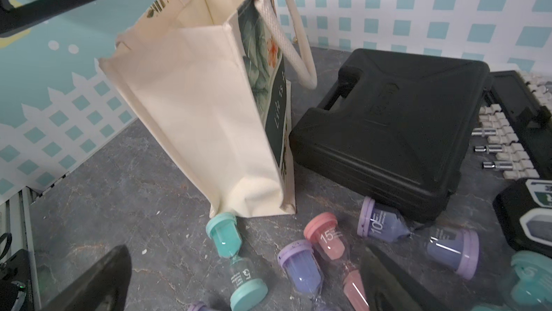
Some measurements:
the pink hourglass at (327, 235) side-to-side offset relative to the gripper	right 0.089 meters
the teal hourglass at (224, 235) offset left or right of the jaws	left 0.030 meters
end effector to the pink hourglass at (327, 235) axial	0.124 meters
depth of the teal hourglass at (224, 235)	0.306 meters
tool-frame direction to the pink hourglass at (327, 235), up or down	down
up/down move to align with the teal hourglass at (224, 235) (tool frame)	down 0.163 meters
